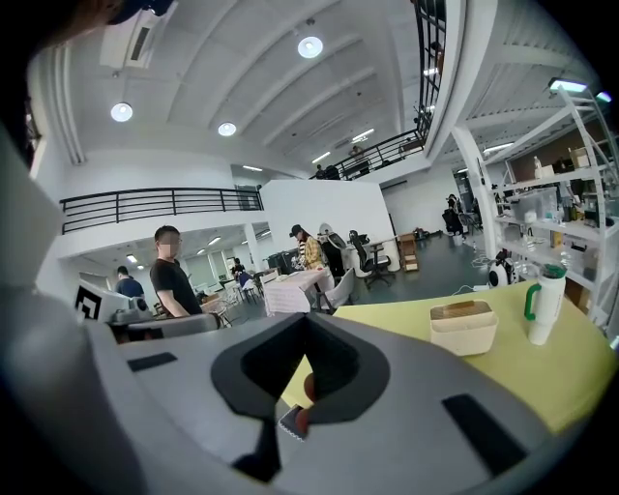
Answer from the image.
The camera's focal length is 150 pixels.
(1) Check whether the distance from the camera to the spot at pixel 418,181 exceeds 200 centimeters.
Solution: Yes.
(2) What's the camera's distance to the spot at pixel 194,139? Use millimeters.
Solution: ~3644 millimeters.
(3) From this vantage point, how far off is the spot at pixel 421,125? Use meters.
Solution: ~3.109 meters.
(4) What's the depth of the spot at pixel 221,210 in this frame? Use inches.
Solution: ~171.8 inches.
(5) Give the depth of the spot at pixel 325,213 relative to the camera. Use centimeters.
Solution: ~406.5 centimeters.
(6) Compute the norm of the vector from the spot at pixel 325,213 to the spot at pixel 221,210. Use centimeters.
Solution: ~336.2 centimeters.
